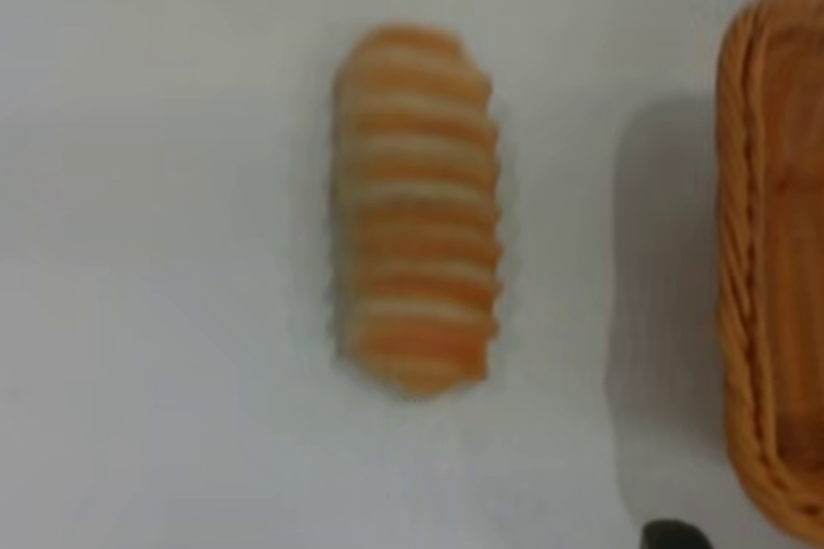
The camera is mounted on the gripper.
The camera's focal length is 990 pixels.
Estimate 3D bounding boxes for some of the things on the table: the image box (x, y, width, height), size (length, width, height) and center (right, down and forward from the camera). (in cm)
- striped bread roll: [333, 26, 168, 369]; [14.1, 5.9, 4.2]; [0.2, -2.2, 38.2] cm

